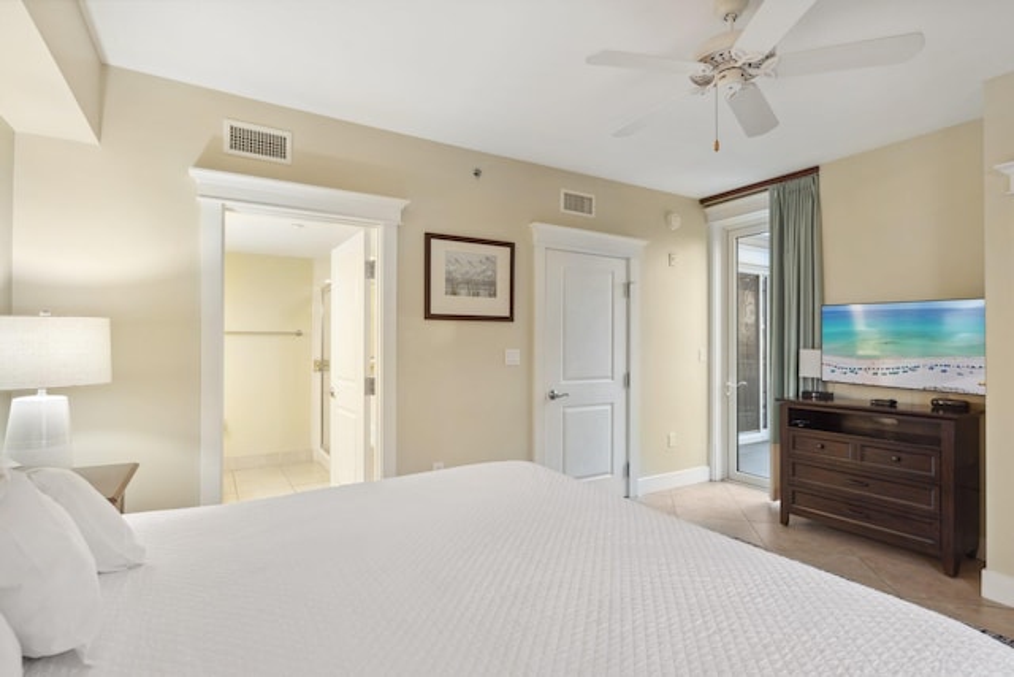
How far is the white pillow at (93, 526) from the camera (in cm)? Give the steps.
Edge pixels: (52, 467), (128, 569)
Actual size ~ 31.8 cm
Size in pixels = sqrt((128 - 52)**2 + (569 - 467)**2) = 127 px
Focal length ~ 500 px
Distance from the camera = focal length * actual size / size in pixels = 500 * 31.8 / 127 = 125.2 cm
